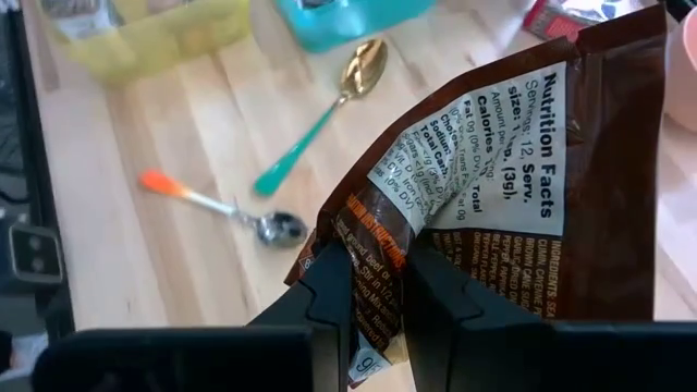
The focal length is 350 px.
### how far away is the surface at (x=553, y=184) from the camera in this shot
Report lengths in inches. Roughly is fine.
4in.

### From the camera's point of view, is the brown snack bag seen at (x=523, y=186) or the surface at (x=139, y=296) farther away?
The surface at (x=139, y=296).

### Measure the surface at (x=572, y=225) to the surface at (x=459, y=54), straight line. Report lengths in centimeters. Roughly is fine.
36cm.

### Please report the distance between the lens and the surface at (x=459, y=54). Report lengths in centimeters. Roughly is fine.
40cm.

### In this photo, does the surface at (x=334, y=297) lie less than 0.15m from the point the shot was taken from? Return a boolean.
True

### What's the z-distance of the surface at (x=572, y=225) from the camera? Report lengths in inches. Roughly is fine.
4in.

